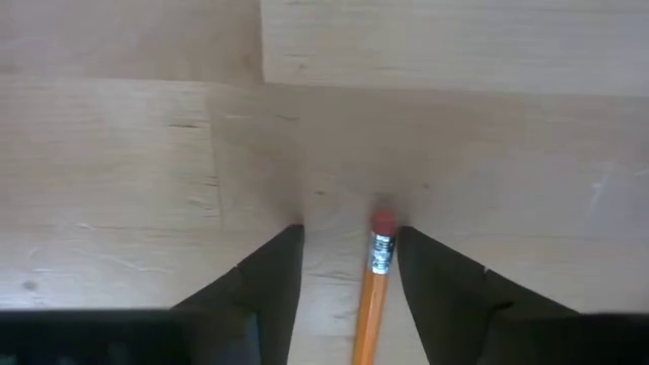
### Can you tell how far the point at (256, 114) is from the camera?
3 in

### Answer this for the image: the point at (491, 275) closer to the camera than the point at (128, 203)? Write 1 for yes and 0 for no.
1

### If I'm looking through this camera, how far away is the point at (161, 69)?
3 in

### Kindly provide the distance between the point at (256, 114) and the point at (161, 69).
1 in

